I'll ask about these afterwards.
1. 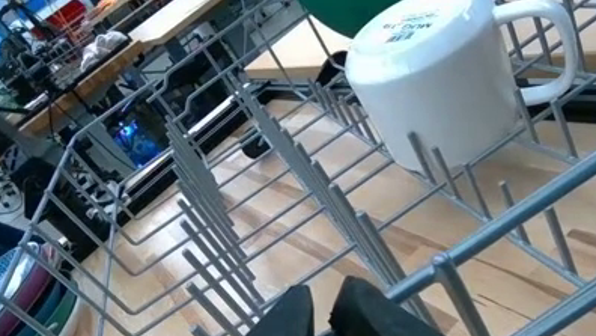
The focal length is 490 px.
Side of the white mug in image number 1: right.
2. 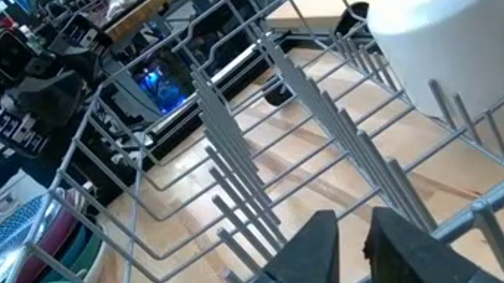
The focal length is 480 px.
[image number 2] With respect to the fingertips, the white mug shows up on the right side of the frame.
